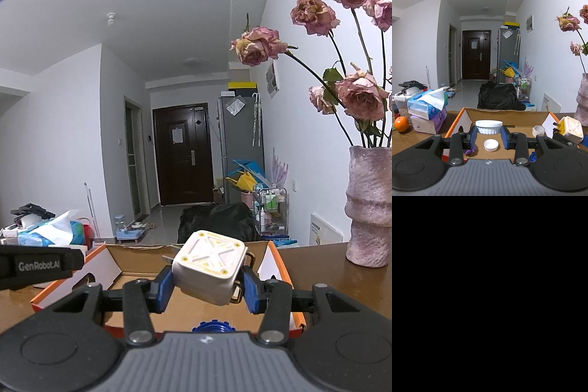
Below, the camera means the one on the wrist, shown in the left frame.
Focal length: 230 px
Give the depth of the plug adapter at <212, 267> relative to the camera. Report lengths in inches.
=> 5.0 in
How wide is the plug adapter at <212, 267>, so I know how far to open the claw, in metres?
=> 0.038 m
